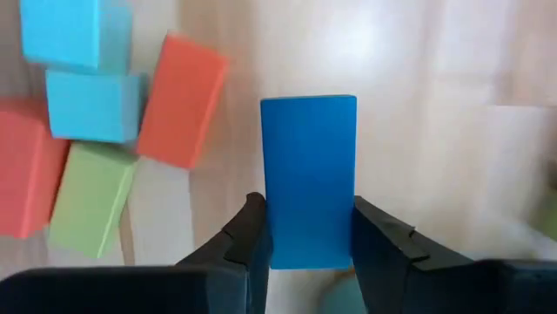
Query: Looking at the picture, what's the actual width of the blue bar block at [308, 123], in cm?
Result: 2.7 cm.
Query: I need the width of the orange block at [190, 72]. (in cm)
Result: 2.9 cm.
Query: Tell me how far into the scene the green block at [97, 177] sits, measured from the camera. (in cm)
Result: 14.0 cm.
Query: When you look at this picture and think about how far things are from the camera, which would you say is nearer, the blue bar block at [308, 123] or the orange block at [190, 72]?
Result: The blue bar block.
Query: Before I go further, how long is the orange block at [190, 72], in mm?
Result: 58 mm.
